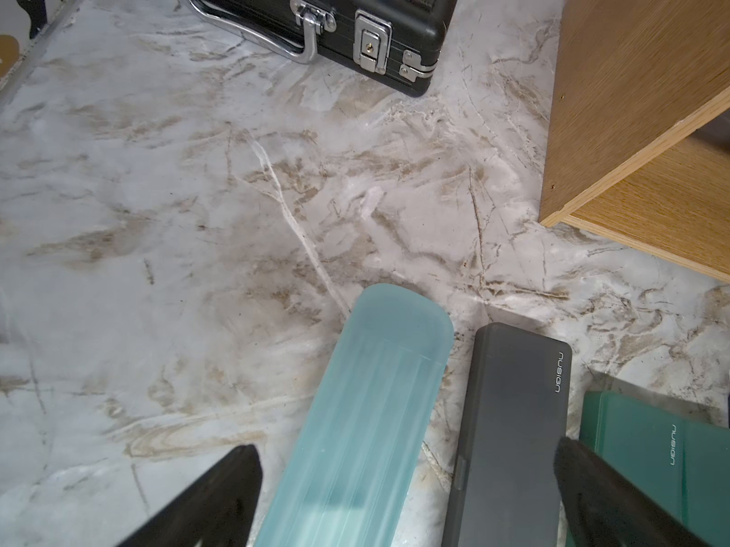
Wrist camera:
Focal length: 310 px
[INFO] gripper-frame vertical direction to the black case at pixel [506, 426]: down
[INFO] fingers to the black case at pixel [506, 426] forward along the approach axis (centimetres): 8.3
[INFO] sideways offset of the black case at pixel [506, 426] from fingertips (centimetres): 6.6 right
